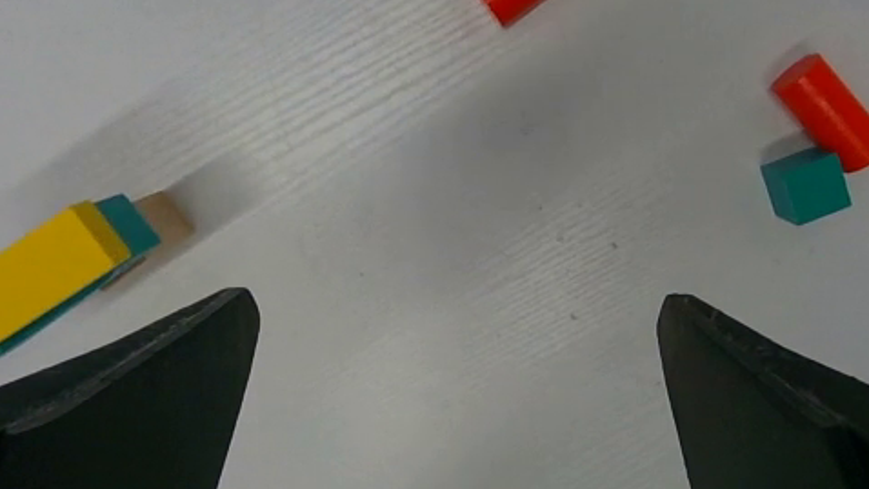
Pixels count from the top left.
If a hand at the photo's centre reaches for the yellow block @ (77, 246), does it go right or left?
left
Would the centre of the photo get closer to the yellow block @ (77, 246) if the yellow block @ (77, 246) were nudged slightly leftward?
no
